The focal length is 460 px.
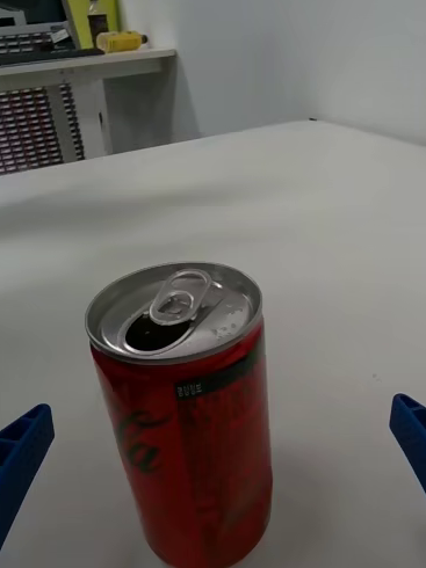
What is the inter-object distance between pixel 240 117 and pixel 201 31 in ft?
0.957

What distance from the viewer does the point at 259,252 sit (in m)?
0.392

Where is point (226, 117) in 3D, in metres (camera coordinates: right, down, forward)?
(0.038, -0.454, 1.239)

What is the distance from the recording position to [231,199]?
511mm

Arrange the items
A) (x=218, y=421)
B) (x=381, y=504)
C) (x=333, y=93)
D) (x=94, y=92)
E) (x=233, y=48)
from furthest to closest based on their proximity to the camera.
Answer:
(x=94, y=92), (x=233, y=48), (x=333, y=93), (x=381, y=504), (x=218, y=421)

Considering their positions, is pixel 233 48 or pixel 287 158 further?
pixel 233 48

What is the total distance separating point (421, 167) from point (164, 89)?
129.8 centimetres

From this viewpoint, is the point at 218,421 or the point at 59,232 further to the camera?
the point at 59,232

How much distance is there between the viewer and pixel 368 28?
0.694 m

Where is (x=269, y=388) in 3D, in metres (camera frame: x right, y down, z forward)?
(0.031, 0.057, 0.247)

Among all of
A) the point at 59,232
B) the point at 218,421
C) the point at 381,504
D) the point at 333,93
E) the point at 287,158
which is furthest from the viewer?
the point at 333,93

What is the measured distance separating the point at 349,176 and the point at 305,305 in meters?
0.294

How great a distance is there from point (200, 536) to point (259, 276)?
0.227 metres

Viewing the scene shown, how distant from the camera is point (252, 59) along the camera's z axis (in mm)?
1034

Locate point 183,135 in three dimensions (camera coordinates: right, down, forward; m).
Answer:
(-0.100, -0.516, 1.577)

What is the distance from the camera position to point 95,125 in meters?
1.520

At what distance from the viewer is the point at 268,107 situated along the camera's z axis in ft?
3.366

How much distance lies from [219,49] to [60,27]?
2348mm

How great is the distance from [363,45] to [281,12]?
25.4 cm

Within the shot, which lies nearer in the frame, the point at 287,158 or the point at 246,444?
the point at 246,444

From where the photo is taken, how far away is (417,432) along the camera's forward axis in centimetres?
13.0

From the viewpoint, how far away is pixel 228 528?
15.2cm

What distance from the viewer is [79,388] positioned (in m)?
0.260
